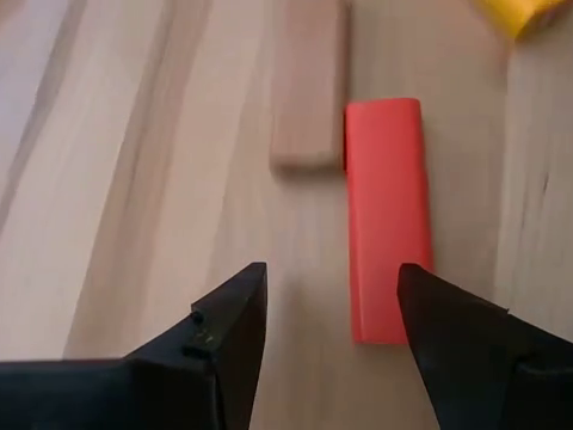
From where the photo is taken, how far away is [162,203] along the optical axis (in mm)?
145

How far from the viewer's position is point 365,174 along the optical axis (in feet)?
0.39

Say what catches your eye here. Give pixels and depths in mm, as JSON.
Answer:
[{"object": "tan block", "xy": [312, 78], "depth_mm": 135}, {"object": "red block", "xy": [388, 215], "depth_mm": 115}]

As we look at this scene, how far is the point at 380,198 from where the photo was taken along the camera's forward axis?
11.7cm

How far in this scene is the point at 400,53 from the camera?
140 millimetres

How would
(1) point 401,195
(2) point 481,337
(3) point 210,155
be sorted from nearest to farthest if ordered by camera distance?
(2) point 481,337 → (1) point 401,195 → (3) point 210,155

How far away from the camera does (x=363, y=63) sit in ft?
0.47

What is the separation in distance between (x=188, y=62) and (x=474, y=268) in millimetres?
131

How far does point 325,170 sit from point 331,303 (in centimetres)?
4.5

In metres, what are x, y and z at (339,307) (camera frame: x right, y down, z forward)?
(0.017, 0.030, 0.125)

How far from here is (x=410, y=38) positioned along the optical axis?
0.14m

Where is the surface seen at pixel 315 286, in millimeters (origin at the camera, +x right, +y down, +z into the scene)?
(10, 24, 128)

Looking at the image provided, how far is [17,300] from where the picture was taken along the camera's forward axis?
5.80 inches

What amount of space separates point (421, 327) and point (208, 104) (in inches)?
4.41

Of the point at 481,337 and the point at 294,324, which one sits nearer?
the point at 481,337

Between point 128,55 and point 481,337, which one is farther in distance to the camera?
point 128,55

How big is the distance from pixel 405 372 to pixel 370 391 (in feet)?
0.04

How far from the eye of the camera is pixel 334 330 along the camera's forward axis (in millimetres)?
124
